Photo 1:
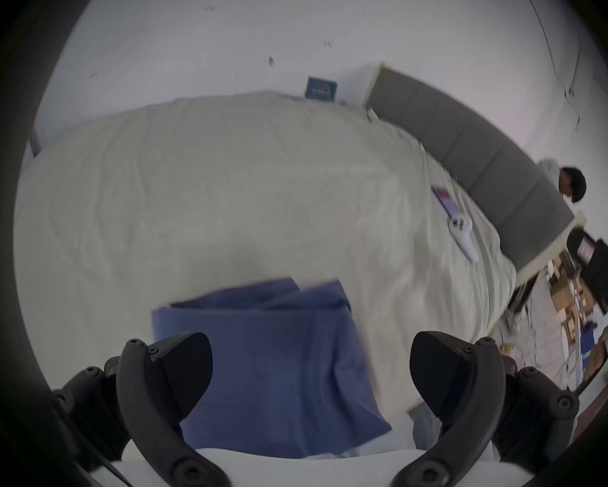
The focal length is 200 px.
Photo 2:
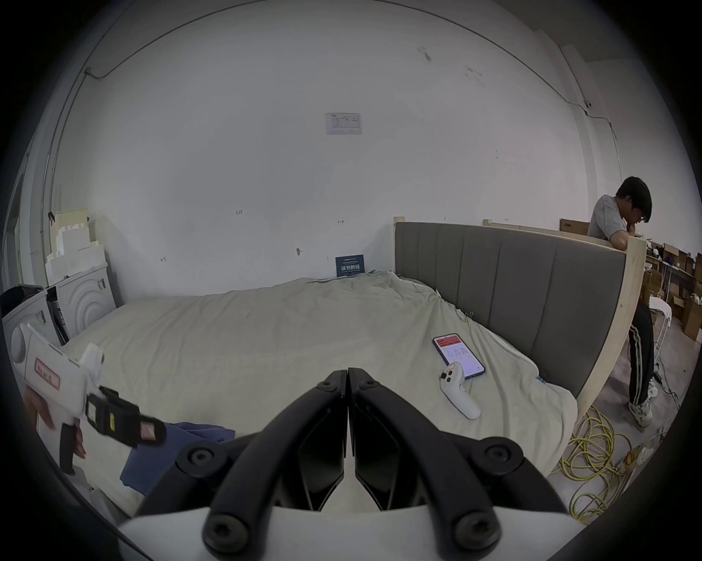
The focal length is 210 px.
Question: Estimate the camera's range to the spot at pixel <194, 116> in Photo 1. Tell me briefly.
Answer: 0.485 meters, roughly.

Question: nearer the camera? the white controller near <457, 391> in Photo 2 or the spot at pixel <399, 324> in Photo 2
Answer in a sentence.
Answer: That's the white controller near <457, 391> in Photo 2.

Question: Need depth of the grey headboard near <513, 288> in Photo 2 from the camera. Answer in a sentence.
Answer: I'd say 0.402 meters.

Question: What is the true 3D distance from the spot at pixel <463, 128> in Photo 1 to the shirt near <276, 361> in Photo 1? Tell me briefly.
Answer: Roughly 0.847 meters in a straight line.

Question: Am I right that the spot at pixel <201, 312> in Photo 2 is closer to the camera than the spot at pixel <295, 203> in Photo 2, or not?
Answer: yes

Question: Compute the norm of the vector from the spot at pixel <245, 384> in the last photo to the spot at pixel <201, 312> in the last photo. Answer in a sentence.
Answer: They're about 0.610 meters apart.

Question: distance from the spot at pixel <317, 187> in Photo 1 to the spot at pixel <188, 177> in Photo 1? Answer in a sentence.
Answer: My estimate is 0.256 meters.

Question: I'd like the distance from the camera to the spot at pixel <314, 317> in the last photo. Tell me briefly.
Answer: Estimated at 0.716 meters.

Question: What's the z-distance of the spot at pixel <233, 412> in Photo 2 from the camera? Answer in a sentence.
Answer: It's about 0.328 meters away.

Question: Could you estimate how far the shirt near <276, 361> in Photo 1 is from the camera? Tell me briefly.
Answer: Somewhere near 0.180 meters.

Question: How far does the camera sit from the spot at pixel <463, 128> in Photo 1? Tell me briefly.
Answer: Looks like 0.458 meters.

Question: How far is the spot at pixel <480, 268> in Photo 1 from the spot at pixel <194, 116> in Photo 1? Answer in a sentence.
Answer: It's about 0.959 meters.

